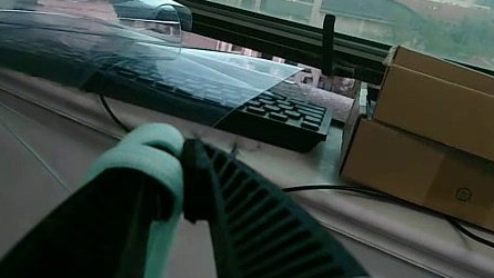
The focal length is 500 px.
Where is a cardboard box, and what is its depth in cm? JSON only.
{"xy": [416, 169], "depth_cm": 32.2}
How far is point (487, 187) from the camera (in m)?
0.313
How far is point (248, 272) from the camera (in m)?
0.086
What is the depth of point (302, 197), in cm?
34.7
